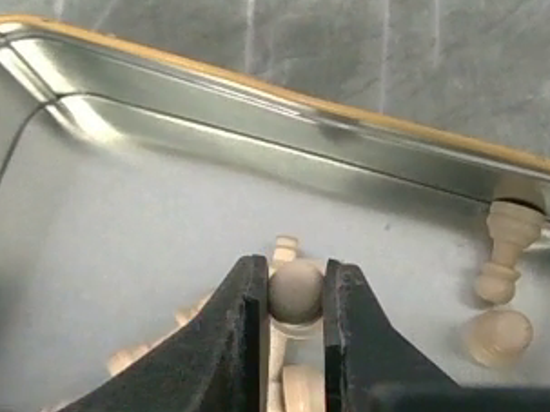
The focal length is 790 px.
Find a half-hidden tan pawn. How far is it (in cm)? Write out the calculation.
Pixel: (514, 224)
Endpoints: (488, 300), (520, 204)
Size in the image = sqrt((520 - 488)^2 + (300 - 204)^2) = 101 px
True size: about 2.9 cm
Distance = focal length * true size / size in the image = 790 * 2.9 / 101 = 22.7 cm
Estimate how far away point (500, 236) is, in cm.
22.1
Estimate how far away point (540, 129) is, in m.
0.249
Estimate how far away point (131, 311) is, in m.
0.231
